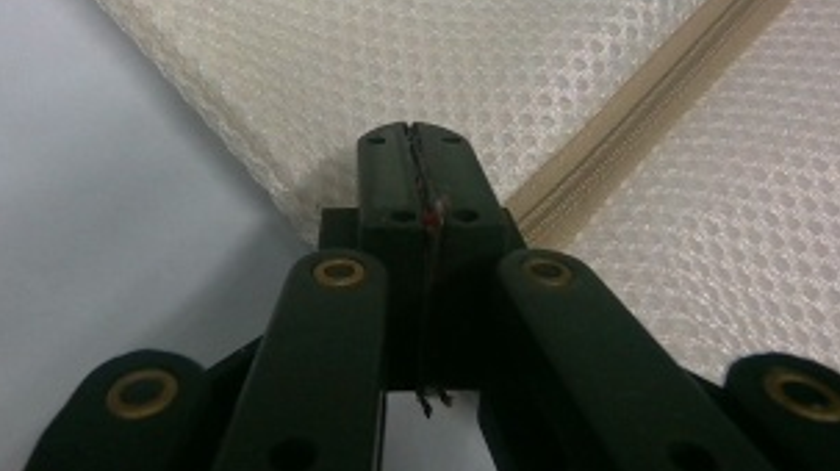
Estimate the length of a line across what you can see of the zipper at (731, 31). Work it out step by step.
Physical size ≈ 1.4 cm
Endpoints: (705, 5), (746, 46)
Size in pixels = √((746 − 705)² + (46 − 5)²) = 58 px
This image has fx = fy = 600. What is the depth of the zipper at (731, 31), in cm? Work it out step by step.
Distance from the camera = focal length × physical size / size in pixels = 600 × 1.4 / 58 = 14.5 cm
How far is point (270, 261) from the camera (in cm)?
10.7
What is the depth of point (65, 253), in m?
0.102
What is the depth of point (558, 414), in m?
0.056
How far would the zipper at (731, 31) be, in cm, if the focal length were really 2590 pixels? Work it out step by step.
Distance from the camera = focal length × physical size / size in pixels = 2590 × 1.4 / 58 = 62.5 cm
